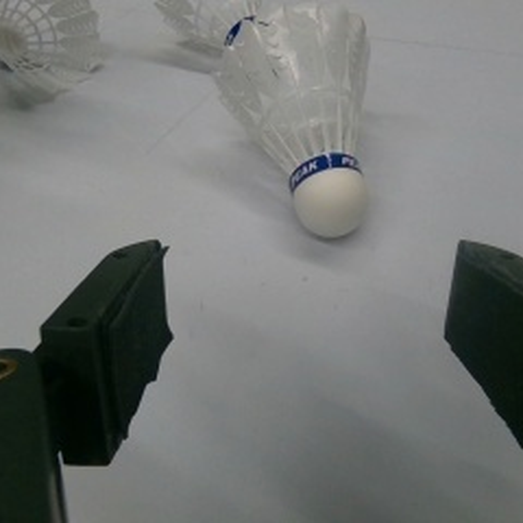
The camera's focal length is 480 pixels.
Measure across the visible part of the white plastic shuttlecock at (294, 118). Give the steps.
Real size ≈ 4.5 cm
Edge pixels: (237, 118), (357, 120)
Size in the image = √((357 - 237)² + (120 - 118)²) = 120 px
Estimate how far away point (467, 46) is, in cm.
25.3
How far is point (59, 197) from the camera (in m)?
0.20
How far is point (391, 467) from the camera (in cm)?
11.7
